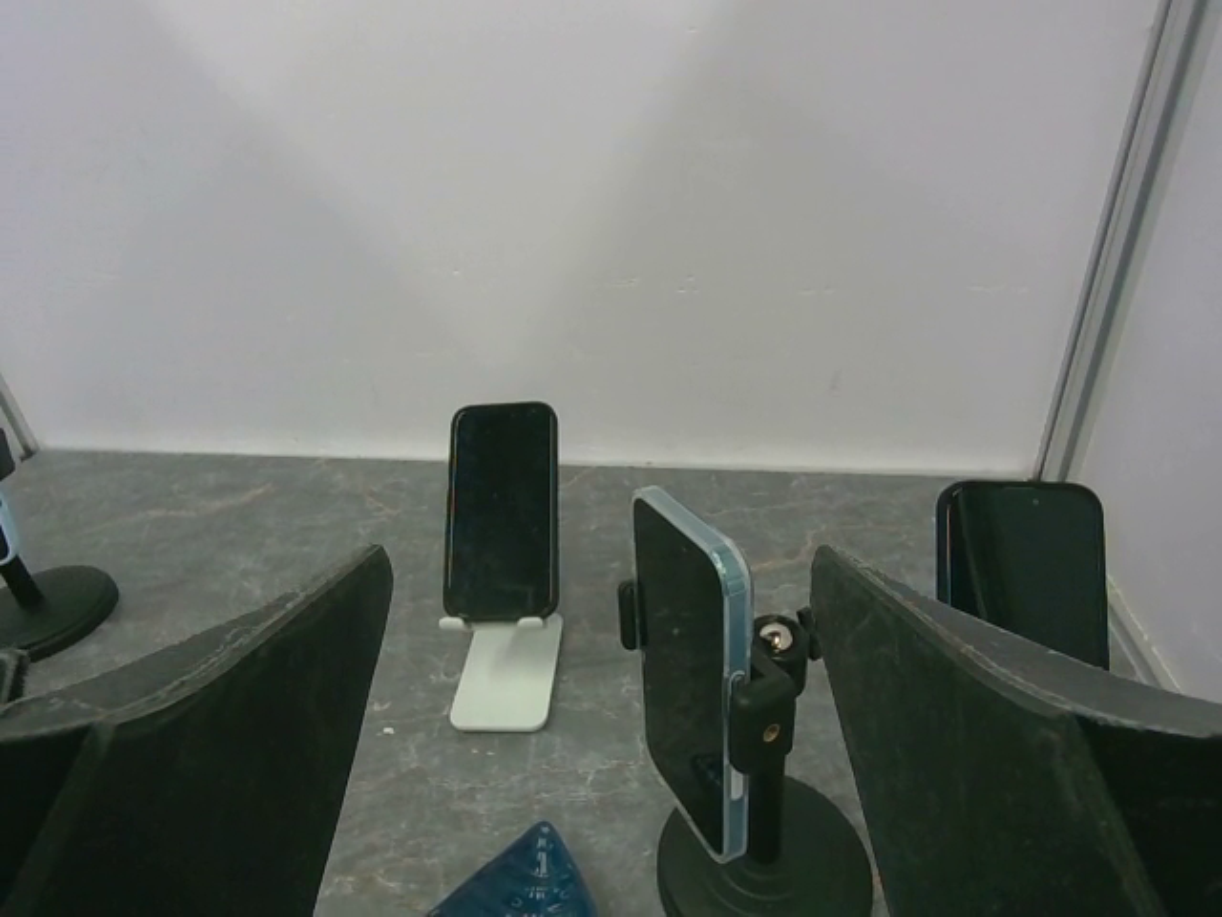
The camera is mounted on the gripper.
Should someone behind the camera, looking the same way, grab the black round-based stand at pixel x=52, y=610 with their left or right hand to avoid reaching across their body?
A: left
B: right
A
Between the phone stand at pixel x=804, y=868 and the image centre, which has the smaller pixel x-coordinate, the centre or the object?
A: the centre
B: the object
A
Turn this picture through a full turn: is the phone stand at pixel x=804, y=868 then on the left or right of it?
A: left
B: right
B
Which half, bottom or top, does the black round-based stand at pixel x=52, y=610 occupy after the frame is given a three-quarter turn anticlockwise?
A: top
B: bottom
A
